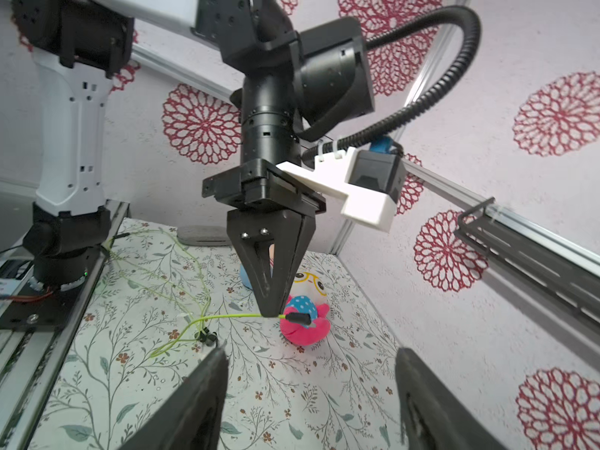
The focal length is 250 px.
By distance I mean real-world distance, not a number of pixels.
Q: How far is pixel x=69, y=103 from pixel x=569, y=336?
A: about 874 millimeters
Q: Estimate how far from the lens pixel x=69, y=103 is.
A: about 321 millimeters
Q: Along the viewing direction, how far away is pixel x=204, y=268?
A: about 639 millimeters
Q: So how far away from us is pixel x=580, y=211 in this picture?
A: about 454 millimeters
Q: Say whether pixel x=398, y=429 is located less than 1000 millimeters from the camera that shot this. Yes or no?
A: yes
